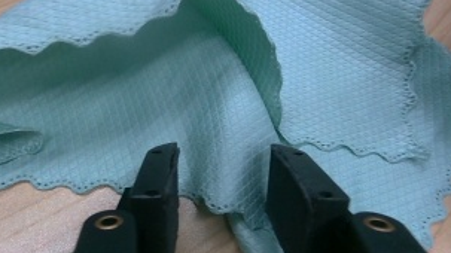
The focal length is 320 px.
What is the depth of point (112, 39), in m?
0.095
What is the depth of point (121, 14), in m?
0.089
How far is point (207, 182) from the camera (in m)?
0.092
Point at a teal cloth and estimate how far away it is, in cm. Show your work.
Position in the image: (229, 64)
Opposite edges: (18, 6), (441, 200)
Size in pixels = sqrt((441 - 18)^2 + (200 - 6)^2) = 465 px
Real size ≈ 15.2 cm
Distance = focal length * real size / size in pixels = 320 * 15.2 / 465 = 10.5 cm
